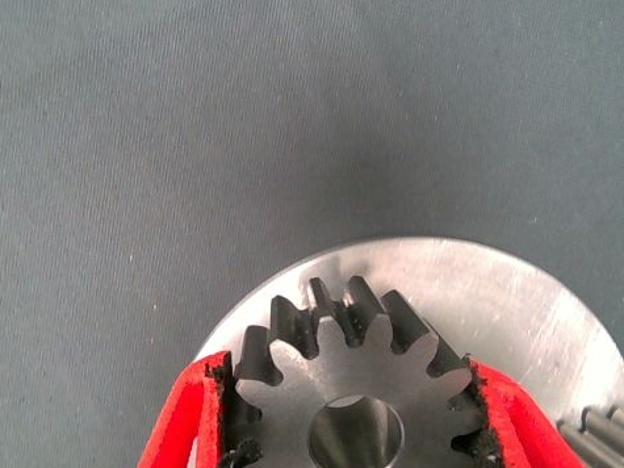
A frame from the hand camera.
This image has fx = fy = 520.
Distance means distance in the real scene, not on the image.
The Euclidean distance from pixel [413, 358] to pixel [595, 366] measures 100 mm.
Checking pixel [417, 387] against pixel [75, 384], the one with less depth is pixel [417, 387].
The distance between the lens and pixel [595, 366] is 150 mm.
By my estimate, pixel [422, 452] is 82 mm from the camera.
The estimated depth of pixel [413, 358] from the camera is 79 mm.
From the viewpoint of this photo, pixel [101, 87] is 134 mm away.
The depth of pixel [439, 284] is 143 mm.
